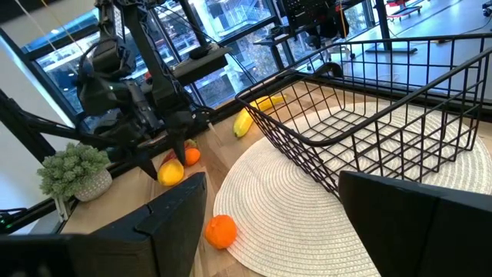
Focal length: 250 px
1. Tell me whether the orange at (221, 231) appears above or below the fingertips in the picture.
below
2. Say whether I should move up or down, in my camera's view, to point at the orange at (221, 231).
down
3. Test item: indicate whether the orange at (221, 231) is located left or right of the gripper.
left
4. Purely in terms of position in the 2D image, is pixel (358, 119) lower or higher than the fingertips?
higher
